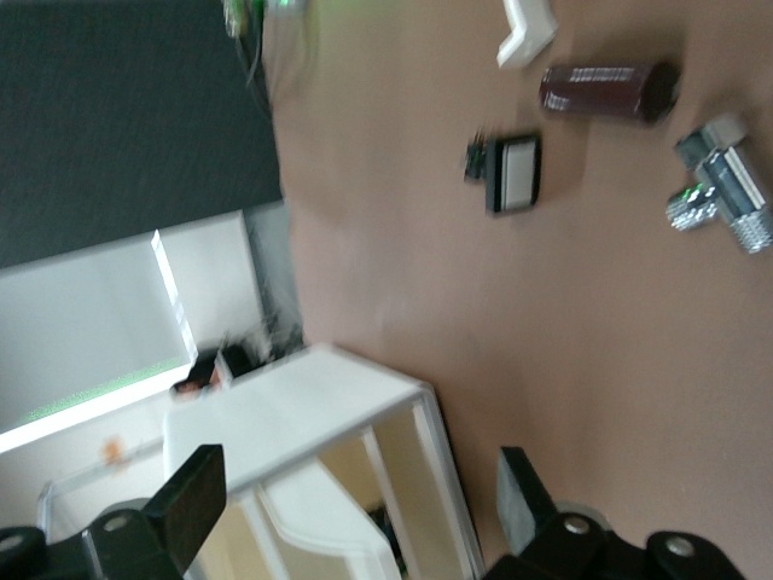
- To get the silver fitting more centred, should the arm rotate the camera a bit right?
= yes
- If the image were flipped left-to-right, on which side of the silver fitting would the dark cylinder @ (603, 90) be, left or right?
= right
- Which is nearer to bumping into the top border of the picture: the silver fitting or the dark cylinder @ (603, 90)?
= the dark cylinder
